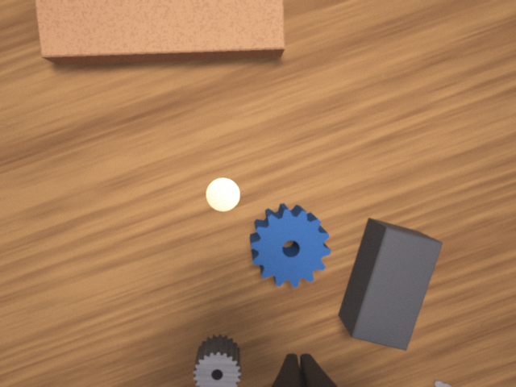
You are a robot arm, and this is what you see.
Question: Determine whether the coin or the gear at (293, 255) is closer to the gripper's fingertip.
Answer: The gear is the nearer one.

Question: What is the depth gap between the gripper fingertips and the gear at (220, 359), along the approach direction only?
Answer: About 11.0 cm, forward only.

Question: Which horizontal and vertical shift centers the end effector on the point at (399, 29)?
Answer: Move 7.3 cm right and 13.7 cm up.

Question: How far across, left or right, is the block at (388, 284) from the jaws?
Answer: 6.1 cm right, approximately.

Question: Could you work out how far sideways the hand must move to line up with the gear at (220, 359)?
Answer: Something like 3.6 cm left.

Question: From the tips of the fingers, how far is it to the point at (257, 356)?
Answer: 15.4 cm in a straight line.

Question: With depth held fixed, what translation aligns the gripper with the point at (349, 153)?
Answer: Move 4.4 cm right and 6.2 cm up.

